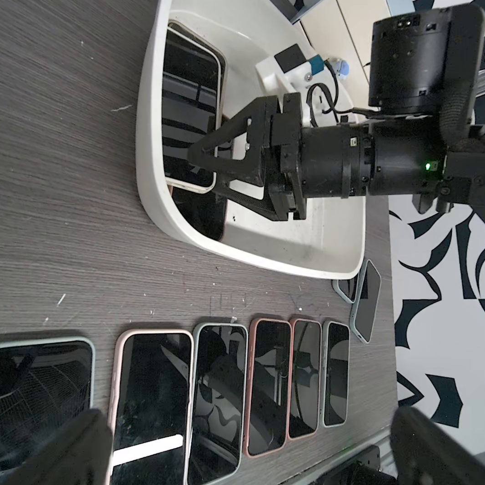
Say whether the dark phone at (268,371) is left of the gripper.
No.

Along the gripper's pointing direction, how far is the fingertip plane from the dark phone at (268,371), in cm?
22.2

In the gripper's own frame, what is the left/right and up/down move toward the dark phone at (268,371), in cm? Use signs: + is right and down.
[3.2, 21.2]

